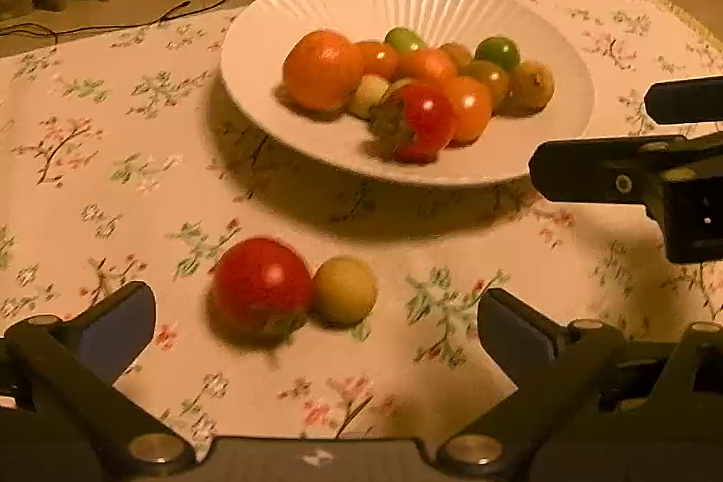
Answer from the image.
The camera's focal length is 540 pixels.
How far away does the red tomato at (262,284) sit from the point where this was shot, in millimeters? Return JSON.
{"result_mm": 196}

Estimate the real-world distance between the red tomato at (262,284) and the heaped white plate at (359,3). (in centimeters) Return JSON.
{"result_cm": 22.6}

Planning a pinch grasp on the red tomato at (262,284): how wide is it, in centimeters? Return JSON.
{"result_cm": 3.8}

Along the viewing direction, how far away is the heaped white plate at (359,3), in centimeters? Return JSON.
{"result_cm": 35.4}

